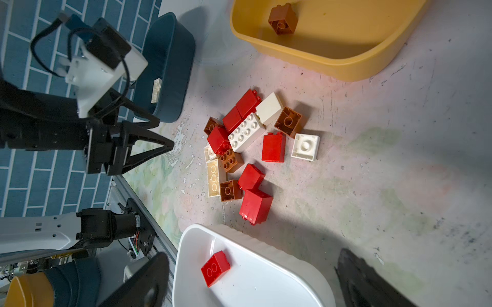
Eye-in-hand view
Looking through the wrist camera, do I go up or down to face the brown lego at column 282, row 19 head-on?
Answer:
Looks like up.
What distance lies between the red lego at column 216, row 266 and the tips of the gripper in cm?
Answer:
Roughly 24.0 cm.
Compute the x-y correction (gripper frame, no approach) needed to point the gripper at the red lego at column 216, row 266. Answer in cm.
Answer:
In the end effector's frame, pointing the fingers straight at the red lego at column 216, row 266 calls for a shift of 5.5 cm to the left and 19.9 cm down.
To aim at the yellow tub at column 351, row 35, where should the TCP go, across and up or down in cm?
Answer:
The offset is 13.4 cm to the right and 12.1 cm up.
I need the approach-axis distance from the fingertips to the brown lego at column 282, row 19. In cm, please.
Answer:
I'd say 25.6 cm.
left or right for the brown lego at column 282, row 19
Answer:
Should be right.
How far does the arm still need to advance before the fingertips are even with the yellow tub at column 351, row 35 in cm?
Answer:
21.0 cm from the fingertips.
